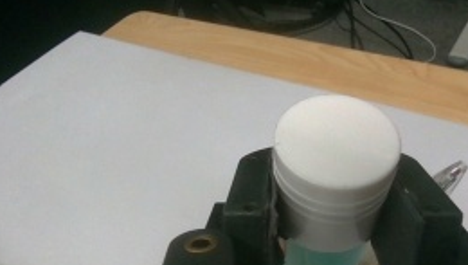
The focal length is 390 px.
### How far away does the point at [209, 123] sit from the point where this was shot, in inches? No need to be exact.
roughly 15 inches

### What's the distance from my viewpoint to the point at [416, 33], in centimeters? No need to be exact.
roughly 142 centimeters

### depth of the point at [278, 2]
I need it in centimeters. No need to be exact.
roughly 157 centimeters

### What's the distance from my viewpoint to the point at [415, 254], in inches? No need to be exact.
roughly 3 inches

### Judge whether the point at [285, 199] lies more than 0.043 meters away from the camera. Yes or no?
yes

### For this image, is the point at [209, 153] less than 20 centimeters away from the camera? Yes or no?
no

